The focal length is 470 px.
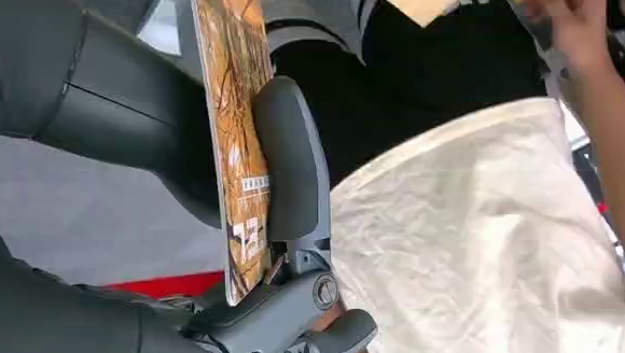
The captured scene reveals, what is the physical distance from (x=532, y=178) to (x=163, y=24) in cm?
119.9

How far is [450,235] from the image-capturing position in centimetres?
60.7

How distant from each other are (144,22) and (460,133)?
111.1cm

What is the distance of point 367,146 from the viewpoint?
69.0cm

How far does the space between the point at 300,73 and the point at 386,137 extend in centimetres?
19.0

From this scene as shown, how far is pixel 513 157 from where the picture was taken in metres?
0.62

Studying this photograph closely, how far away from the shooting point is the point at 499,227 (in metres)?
0.59

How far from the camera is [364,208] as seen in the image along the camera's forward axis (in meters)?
0.67

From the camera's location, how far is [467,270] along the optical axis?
58.7cm

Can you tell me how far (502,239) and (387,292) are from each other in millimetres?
158

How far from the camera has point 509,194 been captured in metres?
0.60

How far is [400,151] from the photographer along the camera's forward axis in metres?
0.67

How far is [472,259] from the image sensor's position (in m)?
0.59

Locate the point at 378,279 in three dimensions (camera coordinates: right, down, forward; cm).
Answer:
(8.8, 14.0, 63.0)

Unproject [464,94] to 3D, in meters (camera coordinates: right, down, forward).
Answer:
(0.209, -0.112, 0.668)

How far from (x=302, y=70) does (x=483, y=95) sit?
0.922ft

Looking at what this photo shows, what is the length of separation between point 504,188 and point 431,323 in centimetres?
19.4

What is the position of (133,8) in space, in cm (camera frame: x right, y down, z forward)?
(-52.8, -49.5, 136.5)
